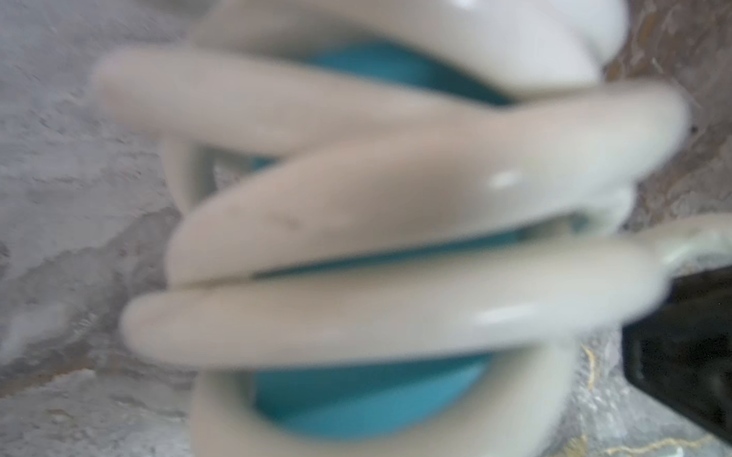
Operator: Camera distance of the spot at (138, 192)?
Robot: 151 mm.
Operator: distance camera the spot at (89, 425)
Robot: 152 mm.
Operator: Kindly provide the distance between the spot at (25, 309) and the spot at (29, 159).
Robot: 61 mm.
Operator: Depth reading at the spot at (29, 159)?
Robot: 156 mm.
